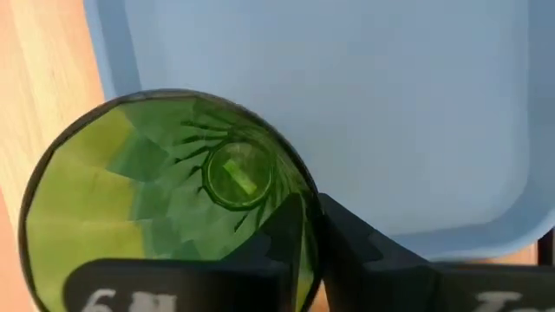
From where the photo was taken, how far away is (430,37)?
0.238 meters

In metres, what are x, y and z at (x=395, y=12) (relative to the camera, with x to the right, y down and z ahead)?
(0.098, -0.124, 0.236)

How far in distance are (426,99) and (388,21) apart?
0.074m

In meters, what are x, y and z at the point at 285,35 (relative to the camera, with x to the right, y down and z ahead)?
(0.005, -0.104, 0.237)

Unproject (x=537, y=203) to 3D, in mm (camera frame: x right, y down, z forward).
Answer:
(226, 39, 244)

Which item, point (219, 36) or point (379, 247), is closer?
point (379, 247)

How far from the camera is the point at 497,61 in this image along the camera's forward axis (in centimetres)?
24.1

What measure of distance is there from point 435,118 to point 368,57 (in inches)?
3.15

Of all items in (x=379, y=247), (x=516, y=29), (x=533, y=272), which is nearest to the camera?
(x=533, y=272)

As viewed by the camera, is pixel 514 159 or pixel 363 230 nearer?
pixel 363 230

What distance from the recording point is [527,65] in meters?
0.235

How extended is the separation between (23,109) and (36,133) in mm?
22

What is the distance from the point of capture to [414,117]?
24.6cm

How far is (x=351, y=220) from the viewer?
3.20 inches

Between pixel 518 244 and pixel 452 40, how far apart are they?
7.39 inches

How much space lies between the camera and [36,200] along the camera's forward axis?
0.083 meters

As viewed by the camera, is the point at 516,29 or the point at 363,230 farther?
the point at 516,29

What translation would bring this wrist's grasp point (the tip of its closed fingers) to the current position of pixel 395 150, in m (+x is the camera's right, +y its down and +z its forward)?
(0.092, -0.027, 0.139)

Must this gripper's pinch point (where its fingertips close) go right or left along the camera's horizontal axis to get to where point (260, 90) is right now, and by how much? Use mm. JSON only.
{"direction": "left", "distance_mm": 27}

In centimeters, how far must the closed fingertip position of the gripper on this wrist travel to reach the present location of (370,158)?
15.8

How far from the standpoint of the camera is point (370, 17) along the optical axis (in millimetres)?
236

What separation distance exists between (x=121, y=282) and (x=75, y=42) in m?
0.277

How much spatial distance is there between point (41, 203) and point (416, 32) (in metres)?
0.272

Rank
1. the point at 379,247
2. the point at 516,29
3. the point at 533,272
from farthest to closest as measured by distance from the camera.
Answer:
the point at 516,29
the point at 379,247
the point at 533,272

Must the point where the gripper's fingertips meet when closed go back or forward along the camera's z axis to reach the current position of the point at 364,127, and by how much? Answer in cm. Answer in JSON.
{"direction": "forward", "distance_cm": 13.7}

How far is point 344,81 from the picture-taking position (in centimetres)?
24.2

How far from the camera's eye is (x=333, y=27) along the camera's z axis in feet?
0.776
